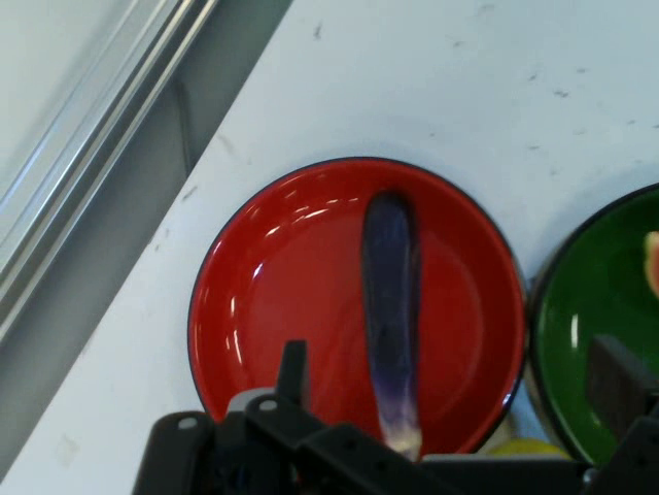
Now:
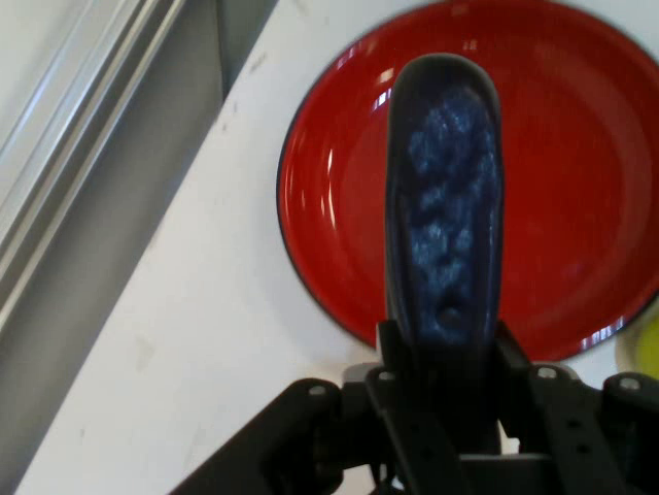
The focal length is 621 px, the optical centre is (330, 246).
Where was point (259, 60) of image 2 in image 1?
[191, 191]
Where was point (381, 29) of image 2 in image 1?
[285, 181]
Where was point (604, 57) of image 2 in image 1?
[464, 219]
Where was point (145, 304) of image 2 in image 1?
[73, 406]
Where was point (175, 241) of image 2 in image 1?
[104, 350]
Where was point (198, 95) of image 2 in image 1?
[152, 200]
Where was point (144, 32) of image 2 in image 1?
[96, 158]
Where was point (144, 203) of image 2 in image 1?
[96, 297]
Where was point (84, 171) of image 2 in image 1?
[35, 277]
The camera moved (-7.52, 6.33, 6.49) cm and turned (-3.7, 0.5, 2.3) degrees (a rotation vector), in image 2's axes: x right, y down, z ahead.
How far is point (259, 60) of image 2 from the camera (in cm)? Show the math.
Match in image 1: (191, 191)
Lens distortion: small
Corrected for the turn = (191, 191) rotated by (3.7, -0.5, -2.3) degrees = (181, 156)
Disparity in y = 156 − 60 = 96 px
Pixels from centre = 156 − 246 = -90 px
Depth = (focal length × move down − pixels from centre × move ahead) / disparity = (621 × 6.33 − (-90) × 6.49) / 96 = (3930.93 − (-584.1)) / 96 = 4515.03 / 96 = 47.0 cm
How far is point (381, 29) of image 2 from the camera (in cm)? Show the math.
Match in image 1: (285, 181)
Lens distortion: small
Corrected for the turn = (285, 181) rotated by (3.7, -0.5, -2.3) degrees = (276, 142)
Disparity in y = 142 − 29 = 113 px
Pixels from centre = 142 − 246 = -104 px
Depth = (focal length × move down − pixels from centre × move ahead) / disparity = (621 × 6.33 − (-104) × 6.49) / 113 = (3930.93 − (-674.96)) / 113 = 4605.89 / 113 = 40.8 cm
